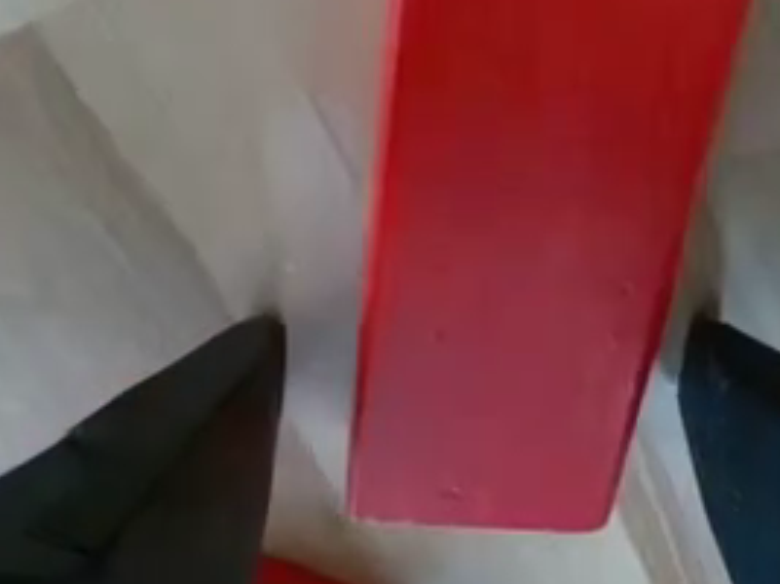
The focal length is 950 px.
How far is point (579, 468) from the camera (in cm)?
9.3
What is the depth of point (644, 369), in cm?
8.8
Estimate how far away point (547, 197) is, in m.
0.079
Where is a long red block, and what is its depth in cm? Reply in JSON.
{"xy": [565, 109], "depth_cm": 7.5}
